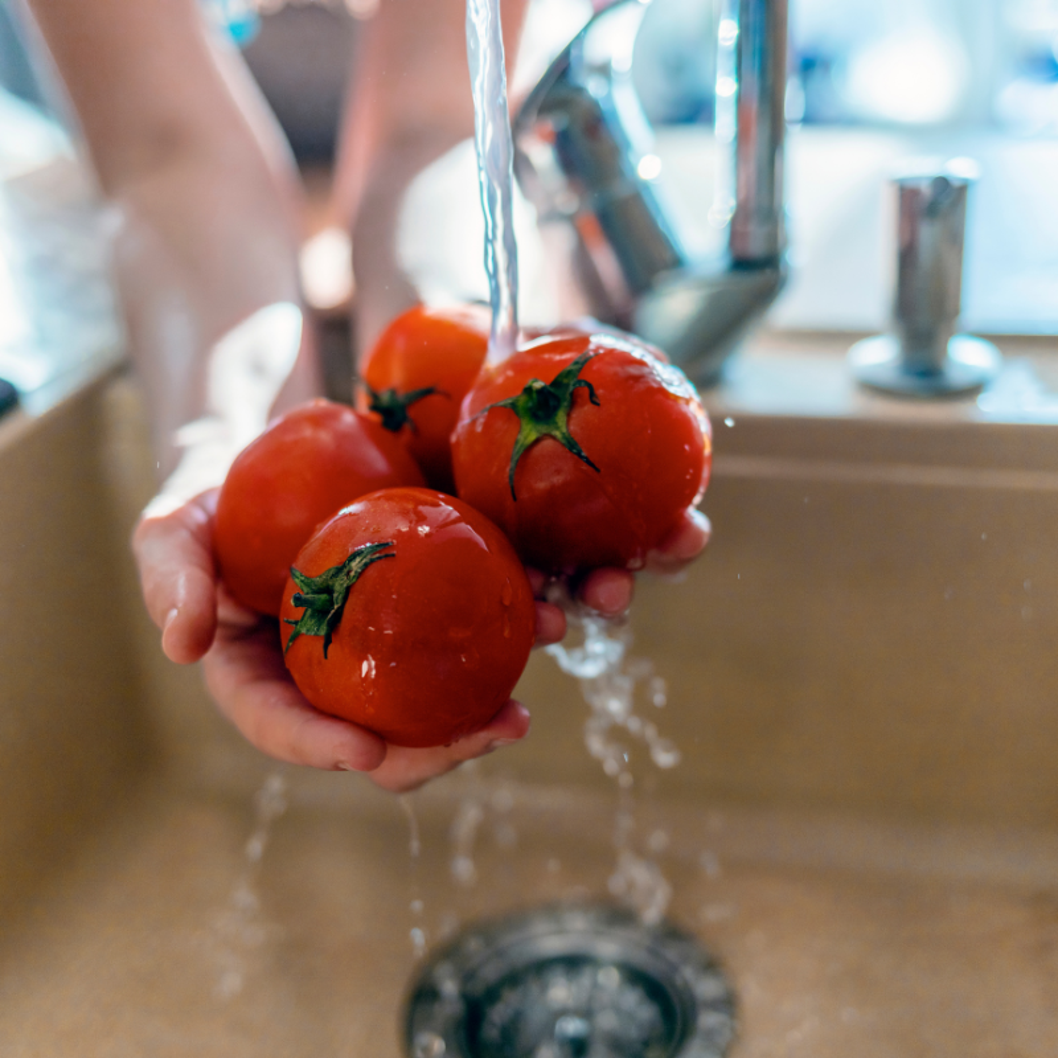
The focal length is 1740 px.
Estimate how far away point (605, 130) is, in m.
0.602
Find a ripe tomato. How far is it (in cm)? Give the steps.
Position in the image: (582, 450)
Opposite edges: (452, 447), (709, 452)
Apparent span = √((709 - 452)² + (452 - 447)²) = 257 px
Actual span ≈ 6.7 cm
Depth = focal length × actual span / apparent span = 1740 × 6.7 / 257 = 45.4 cm
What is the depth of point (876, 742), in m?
0.627
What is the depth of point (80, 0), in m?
0.646
